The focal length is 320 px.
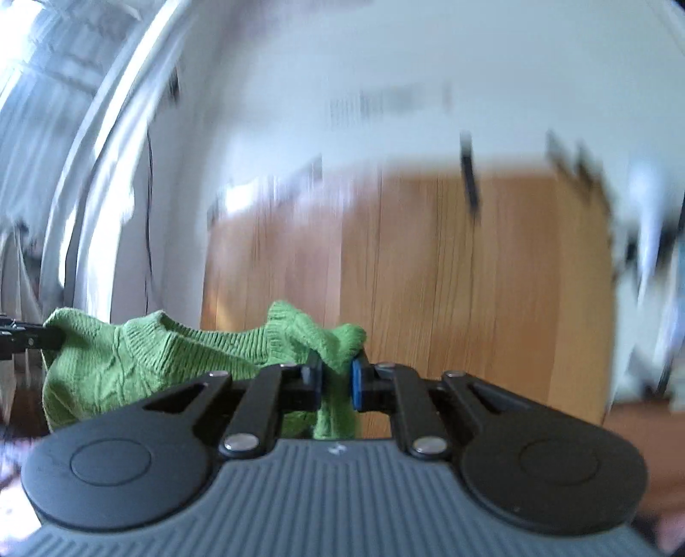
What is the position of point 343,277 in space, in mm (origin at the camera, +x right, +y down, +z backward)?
(18, -5, -583)

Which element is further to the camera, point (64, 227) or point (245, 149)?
point (64, 227)

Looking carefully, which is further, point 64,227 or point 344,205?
point 64,227

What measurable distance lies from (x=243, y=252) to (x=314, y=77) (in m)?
0.471

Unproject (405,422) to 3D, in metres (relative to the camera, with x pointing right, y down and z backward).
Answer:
(0.015, 0.030, -0.065)

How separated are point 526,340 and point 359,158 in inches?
17.67

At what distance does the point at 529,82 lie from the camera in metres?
0.467

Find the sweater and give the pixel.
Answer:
(163,364)

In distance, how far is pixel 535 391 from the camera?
390mm

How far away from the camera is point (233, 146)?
81.3 cm

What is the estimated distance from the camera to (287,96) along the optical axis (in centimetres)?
74.8

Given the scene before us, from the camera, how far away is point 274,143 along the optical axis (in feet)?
2.428

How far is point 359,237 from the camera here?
1.894 ft

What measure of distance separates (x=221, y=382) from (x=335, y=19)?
993mm

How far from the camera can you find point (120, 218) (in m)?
0.832

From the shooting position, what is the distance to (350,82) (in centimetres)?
66.1

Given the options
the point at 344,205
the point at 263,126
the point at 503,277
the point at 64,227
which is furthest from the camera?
the point at 64,227

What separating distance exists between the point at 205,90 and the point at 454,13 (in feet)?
2.661
